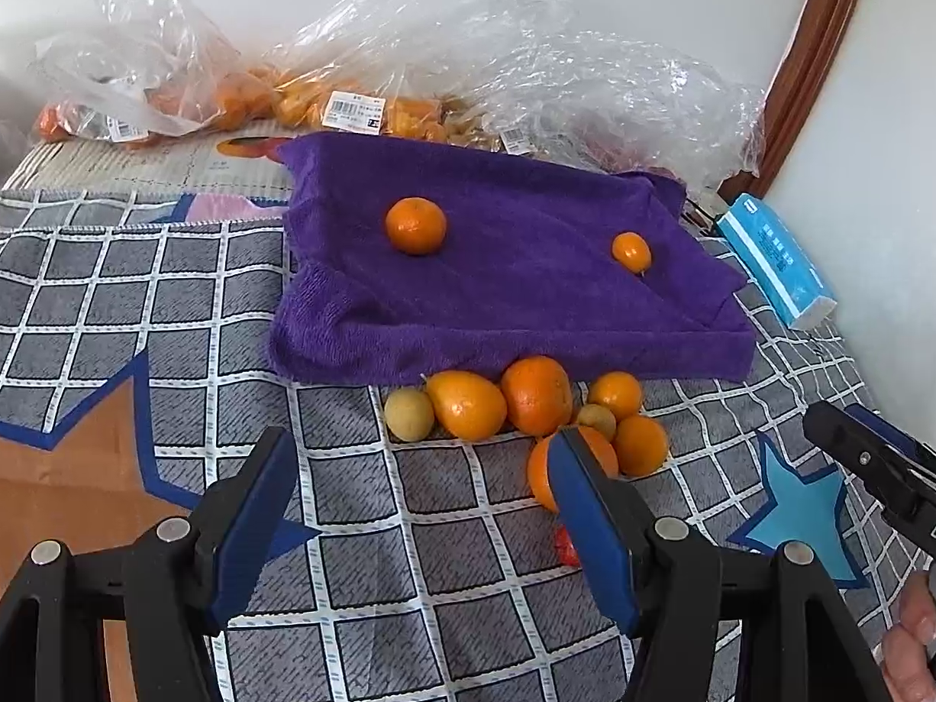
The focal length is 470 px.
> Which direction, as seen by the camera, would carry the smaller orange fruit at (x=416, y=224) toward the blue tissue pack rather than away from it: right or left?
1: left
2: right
2: right
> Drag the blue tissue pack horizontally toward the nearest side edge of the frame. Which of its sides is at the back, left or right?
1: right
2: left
2: left
